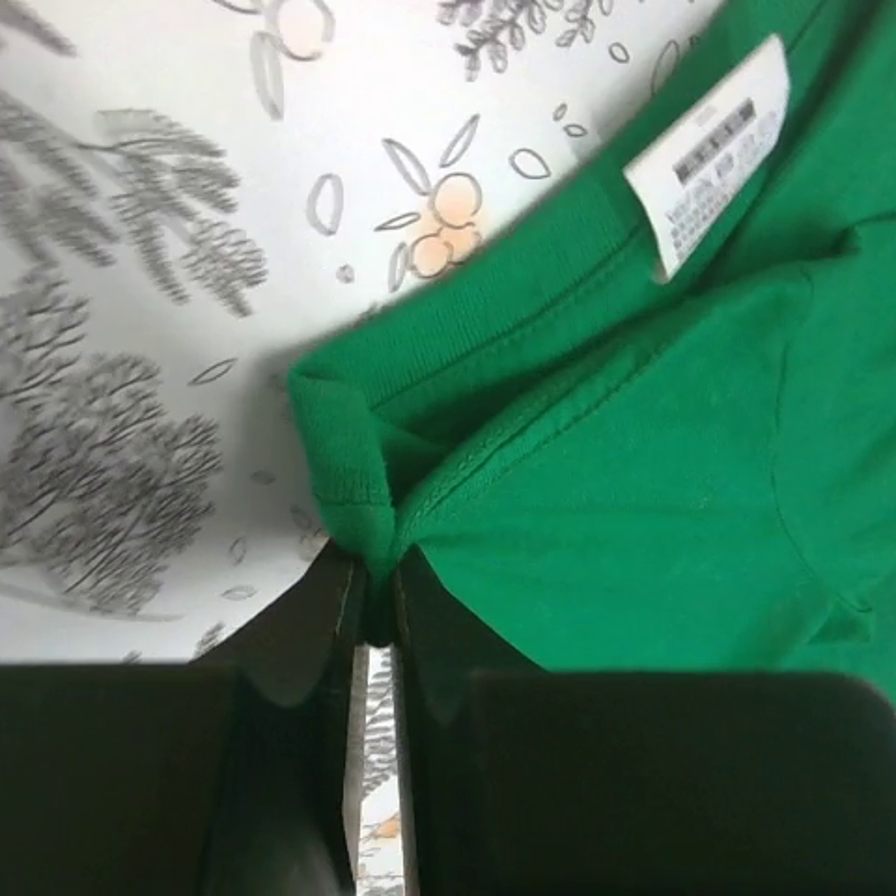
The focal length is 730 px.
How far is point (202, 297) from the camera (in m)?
0.109
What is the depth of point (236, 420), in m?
0.125
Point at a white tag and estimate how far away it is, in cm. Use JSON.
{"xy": [697, 167], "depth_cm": 12.7}
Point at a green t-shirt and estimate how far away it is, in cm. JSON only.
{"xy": [721, 467], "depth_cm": 19.0}
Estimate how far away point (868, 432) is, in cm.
21.8
